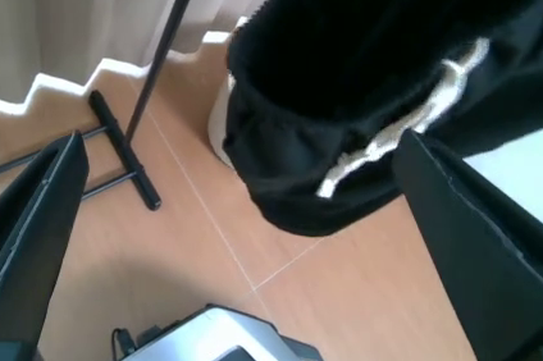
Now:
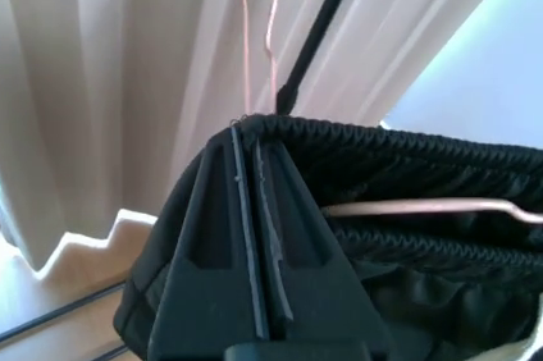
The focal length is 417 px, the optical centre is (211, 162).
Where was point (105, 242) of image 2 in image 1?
[22, 108]
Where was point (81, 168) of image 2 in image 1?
out of view
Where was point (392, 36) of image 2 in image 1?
out of view
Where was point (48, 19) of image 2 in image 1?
out of view
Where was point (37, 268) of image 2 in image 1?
out of view
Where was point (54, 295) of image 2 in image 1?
out of view
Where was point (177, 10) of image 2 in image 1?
out of view
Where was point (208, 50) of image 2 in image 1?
out of view
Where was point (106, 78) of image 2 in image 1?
out of view
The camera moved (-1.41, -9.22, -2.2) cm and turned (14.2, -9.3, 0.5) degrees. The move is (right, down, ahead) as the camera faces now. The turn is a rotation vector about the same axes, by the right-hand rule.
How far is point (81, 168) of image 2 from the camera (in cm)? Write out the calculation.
In image 1: out of view, so can't triangulate
Depth: about 91.5 cm
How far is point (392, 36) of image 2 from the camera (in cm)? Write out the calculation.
In image 1: out of view, so can't triangulate
Depth: about 95.4 cm
